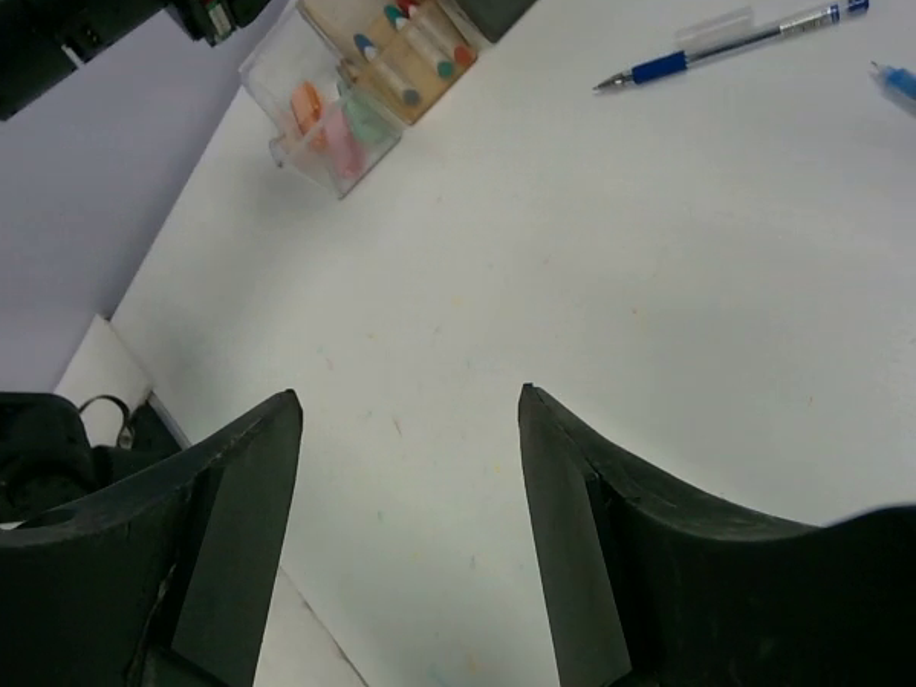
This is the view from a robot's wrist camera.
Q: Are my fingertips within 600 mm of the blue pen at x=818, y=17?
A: yes
